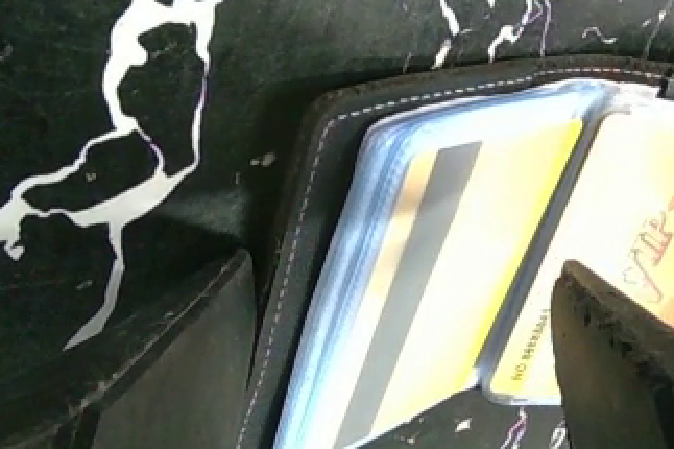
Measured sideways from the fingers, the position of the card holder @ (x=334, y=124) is 0.010 m to the left.
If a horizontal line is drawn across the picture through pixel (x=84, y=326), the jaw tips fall above it.
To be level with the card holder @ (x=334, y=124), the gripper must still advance 0.012 m.
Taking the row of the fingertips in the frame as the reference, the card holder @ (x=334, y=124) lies above it.
